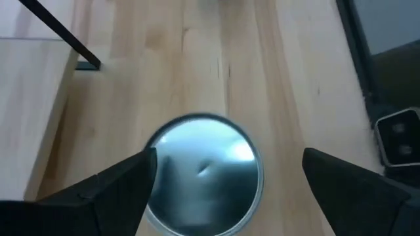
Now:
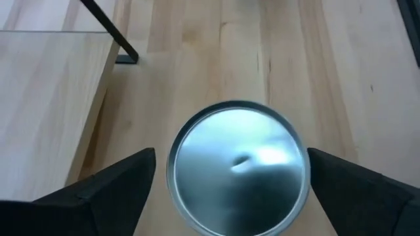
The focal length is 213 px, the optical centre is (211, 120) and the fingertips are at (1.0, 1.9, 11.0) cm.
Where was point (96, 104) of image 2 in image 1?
[56, 114]
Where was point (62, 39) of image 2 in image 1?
[15, 45]
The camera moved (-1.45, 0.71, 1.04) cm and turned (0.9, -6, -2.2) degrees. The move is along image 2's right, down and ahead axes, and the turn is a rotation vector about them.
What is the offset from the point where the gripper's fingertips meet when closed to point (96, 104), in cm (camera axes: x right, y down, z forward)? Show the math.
Same point in image 1: (56, 114)
Lens distortion: small
With the camera's turn undone = (56, 114) rotated by (-0.9, 6, 2.2) degrees = (88, 112)
Parallax in x = 88 - 96 = -8 px, too small to triangulate
Depth by eye ~ 19.7 cm
Right of the camera = (x - centre x) * depth / focal length = (96 - 211) * 19.7 / 213 = -10.6 cm
Down from the camera = (y - centre y) * depth / focal length = (104 - 120) * 19.7 / 213 = -1.5 cm
From the fingertips = (right, down, depth) - fingertips = (-10.6, -1.5, 19.7) - (1.0, 1.9, 11.0) = (-11.6, -3.4, 8.7) cm
Between the fingers? no
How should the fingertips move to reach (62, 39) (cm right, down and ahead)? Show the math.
Same point in image 1: (15, 45)
Lens distortion: small
With the camera's turn undone = (15, 45) rotated by (-0.9, 6, 2.2) degrees = (56, 48)
Parallax in y = 48 - 39 = 9 px, too small to triangulate
Depth by eye ~ 21.9 cm
Right of the camera ~ -15.6 cm
Down from the camera ~ -8.4 cm
From the fingertips = (right, down, depth) - fingertips = (-15.6, -8.4, 21.9) - (1.0, 1.9, 11.0) = (-16.6, -10.3, 10.9) cm
Between the fingers? no
